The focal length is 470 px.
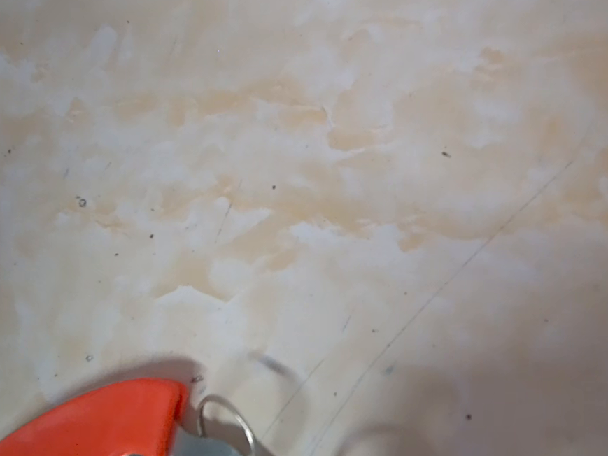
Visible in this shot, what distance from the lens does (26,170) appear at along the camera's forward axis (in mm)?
191

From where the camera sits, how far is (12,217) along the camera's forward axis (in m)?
0.188

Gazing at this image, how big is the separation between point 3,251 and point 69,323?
0.044 m

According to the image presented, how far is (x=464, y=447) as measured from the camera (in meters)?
0.108

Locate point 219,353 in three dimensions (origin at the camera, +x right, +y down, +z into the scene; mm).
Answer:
(-24, 35, 139)

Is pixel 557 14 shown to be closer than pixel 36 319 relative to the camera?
Yes

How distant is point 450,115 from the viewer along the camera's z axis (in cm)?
13.0

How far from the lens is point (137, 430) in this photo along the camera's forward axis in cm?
13.7

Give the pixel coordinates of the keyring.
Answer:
[254,446]

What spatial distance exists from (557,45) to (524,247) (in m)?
0.053

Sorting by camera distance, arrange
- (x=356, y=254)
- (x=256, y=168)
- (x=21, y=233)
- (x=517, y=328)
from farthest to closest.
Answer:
(x=21, y=233)
(x=256, y=168)
(x=356, y=254)
(x=517, y=328)

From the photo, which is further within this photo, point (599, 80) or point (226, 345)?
point (226, 345)

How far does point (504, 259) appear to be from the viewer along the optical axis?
11.5cm

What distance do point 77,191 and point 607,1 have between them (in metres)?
0.176

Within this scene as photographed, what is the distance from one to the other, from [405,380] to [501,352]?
0.025 metres

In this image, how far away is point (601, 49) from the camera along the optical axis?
0.119 meters

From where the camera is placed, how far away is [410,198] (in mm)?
129

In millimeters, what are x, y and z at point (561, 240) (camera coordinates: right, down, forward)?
(64, 3, 111)
